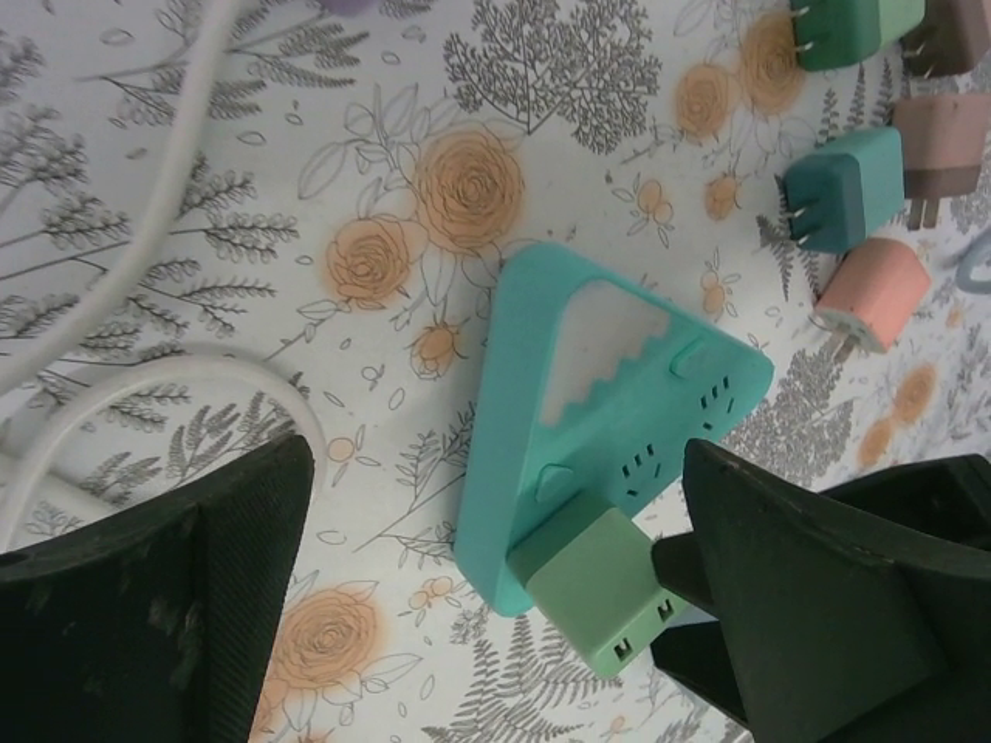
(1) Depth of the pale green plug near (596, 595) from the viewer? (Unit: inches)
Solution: 7in
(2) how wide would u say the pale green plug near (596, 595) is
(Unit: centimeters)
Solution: 5cm
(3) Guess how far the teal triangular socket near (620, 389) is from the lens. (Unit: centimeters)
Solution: 20cm
